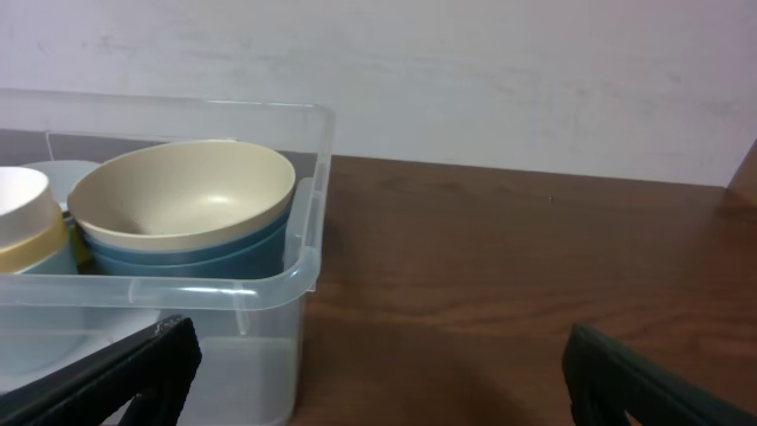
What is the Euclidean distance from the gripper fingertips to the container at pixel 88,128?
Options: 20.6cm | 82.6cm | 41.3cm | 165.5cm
41.3cm
